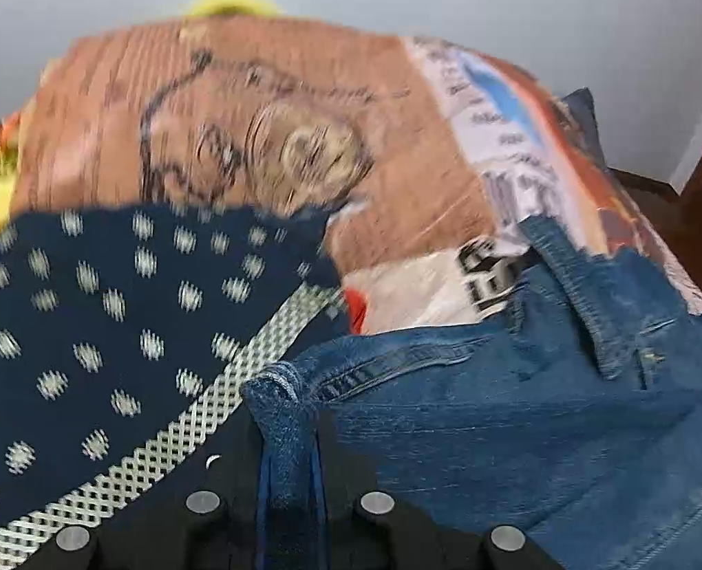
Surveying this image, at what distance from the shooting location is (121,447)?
5.17 inches

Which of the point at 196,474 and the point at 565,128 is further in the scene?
the point at 565,128

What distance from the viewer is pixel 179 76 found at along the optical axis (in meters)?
0.329

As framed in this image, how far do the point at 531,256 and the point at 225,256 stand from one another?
0.182m

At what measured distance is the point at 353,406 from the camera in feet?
0.490

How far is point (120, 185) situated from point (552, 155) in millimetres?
425

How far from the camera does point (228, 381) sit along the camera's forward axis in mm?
164

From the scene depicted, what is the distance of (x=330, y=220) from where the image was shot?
0.351m

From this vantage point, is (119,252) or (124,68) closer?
(119,252)

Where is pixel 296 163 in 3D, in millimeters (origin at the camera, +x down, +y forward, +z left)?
(-109, 368, 47)

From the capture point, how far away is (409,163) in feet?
1.233

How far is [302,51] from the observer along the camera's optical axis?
0.437 meters

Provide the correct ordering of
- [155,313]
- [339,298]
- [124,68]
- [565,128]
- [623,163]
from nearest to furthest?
1. [155,313]
2. [339,298]
3. [124,68]
4. [565,128]
5. [623,163]

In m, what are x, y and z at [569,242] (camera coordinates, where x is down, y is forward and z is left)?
(-0.029, 0.244, -0.140)

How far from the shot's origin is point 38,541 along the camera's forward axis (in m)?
0.092

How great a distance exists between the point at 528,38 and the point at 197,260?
1427 millimetres

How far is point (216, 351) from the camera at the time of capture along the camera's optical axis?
0.554 feet

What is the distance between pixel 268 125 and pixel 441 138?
16.6cm

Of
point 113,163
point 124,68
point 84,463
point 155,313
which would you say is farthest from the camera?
point 124,68

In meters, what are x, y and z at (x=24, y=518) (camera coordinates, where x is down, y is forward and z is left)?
(0.078, 0.093, 0.107)

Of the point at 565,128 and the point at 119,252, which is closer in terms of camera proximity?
the point at 119,252

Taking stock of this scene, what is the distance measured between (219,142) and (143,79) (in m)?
0.096

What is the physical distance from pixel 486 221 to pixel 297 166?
0.170 metres
